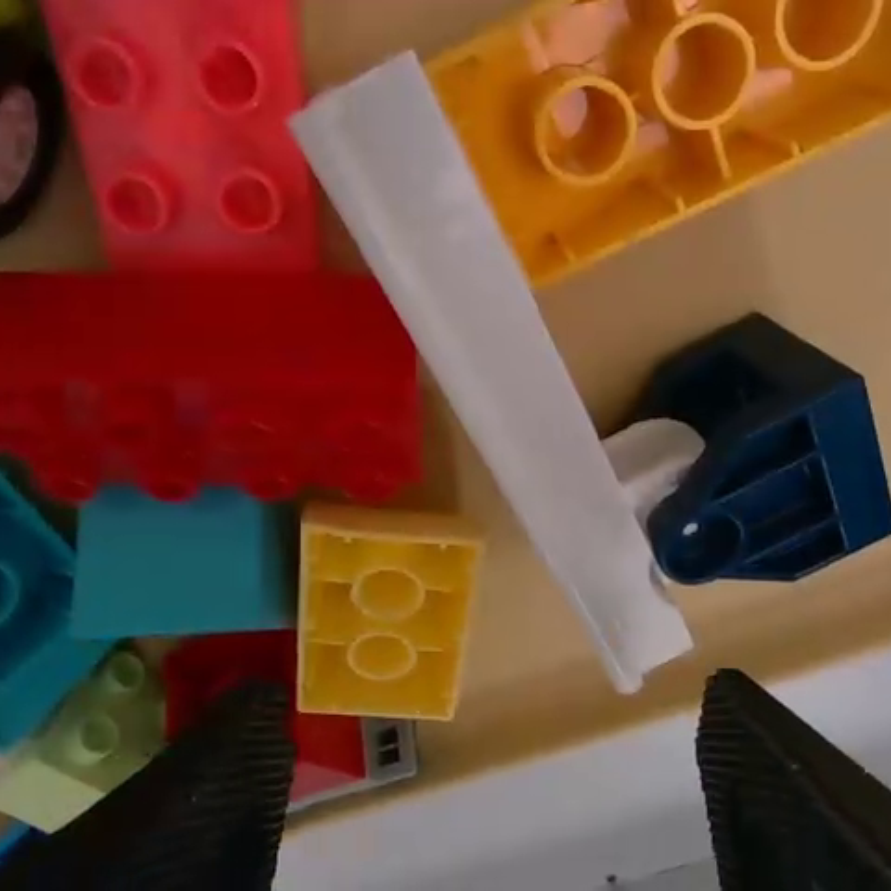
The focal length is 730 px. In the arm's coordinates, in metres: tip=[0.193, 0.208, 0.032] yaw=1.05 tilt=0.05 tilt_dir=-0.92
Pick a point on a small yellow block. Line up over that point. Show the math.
Small yellow block: pixel (387, 613)
Spot straight below the gripper: (501, 551)
Offset right in the image ~ -0.021 m
Offset up in the image ~ -0.012 m
Image right, in the arm's axes = (cos(yaw), sin(yaw)) = (cos(1.05), sin(1.05)) = (0.498, 0.867)
Image up, in the arm's axes = (-sin(yaw), cos(yaw)) = (-0.867, 0.498)
Move = offset right * image right + offset up * image up = -0.021 * (0.498, 0.867) + (-0.012) * (-0.867, 0.498) = (0.000, -0.024) m
Target = tip + move = (0.193, 0.208) + (0.000, -0.024) = (0.193, 0.184) m
Distance to move = sqrt(0.000**2 + (-0.024)**2) = 0.024 m
Lined up already (within 0.02 m)? 0.024 >= 0.02, so no
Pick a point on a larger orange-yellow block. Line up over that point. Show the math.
Larger orange-yellow block: pixel (685, 119)
Spot straight below the gripper: (501, 551)
Offset right in the image ~ 0.024 m
Offset up in the image ~ 0.068 m
Image right, in the arm's axes = (cos(yaw), sin(yaw)) = (cos(1.05), sin(1.05)) = (0.498, 0.867)
Image up, in the arm's axes = (-sin(yaw), cos(yaw)) = (-0.867, 0.498)
Move = offset right * image right + offset up * image up = 0.024 * (0.498, 0.867) + 0.068 * (-0.867, 0.498) = (-0.047, 0.055) m
Target = tip + move = (0.193, 0.208) + (-0.047, 0.055) = (0.146, 0.263) m
Distance to move = sqrt((-0.047)**2 + 0.055**2) = 0.072 m
Lined up already (within 0.02 m)? 0.072 >= 0.02, so no
